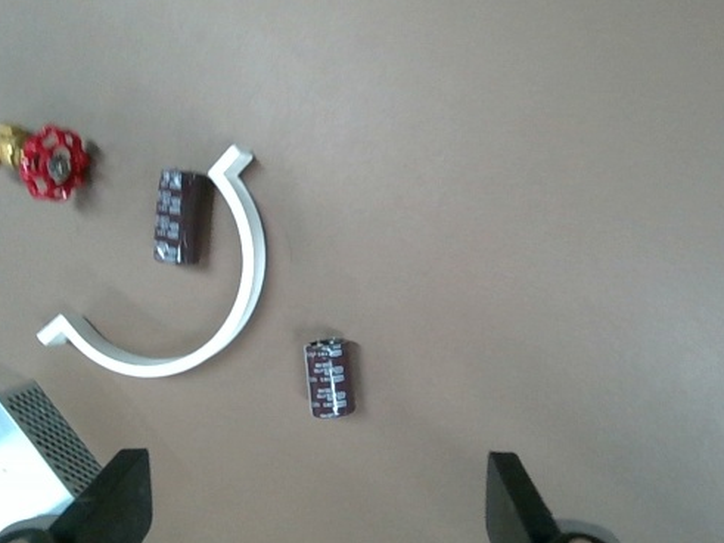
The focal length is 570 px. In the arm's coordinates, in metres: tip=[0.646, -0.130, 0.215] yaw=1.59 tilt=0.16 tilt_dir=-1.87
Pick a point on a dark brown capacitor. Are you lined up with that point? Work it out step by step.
Dark brown capacitor: pixel (183, 204)
Spot straight below the gripper: (390, 346)
Error right in the image ≈ -0.130 m
Error up in the image ≈ 0.097 m
Image right, in the arm's axes = (cos(yaw), sin(yaw)) = (cos(1.59), sin(1.59)) = (-0.019, 1.000)
Image up, in the arm's axes = (-sin(yaw), cos(yaw)) = (-1.000, -0.019)
Move = error right × image right + error up × image up = -0.130 × (-0.019, 1.000) + 0.097 × (-1.000, -0.019) = (-0.095, -0.132) m
New position = tip + move = (0.646, -0.130) + (-0.095, -0.132) = (0.551, -0.262) m
Length of the move = √((-0.095)² + (-0.132)²) = 0.163 m
Lined up (within 0.02 m)? 0.163 ≥ 0.02, so no
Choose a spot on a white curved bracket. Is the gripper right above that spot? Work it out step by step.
White curved bracket: pixel (75, 329)
Spot straight below the gripper: (390, 346)
Error right in the image ≈ -0.217 m
Error up in the image ≈ 0.012 m
Image right, in the arm's axes = (cos(yaw), sin(yaw)) = (cos(1.59), sin(1.59)) = (-0.019, 1.000)
Image up, in the arm's axes = (-sin(yaw), cos(yaw)) = (-1.000, -0.019)
Move = error right × image right + error up × image up = -0.217 × (-0.019, 1.000) + 0.012 × (-1.000, -0.019) = (-0.008, -0.217) m
New position = tip + move = (0.646, -0.130) + (-0.008, -0.217) = (0.638, -0.347) m
Length of the move = √((-0.008)² + (-0.217)²) = 0.217 m
Lined up (within 0.02 m)? 0.217 ≥ 0.02, so no
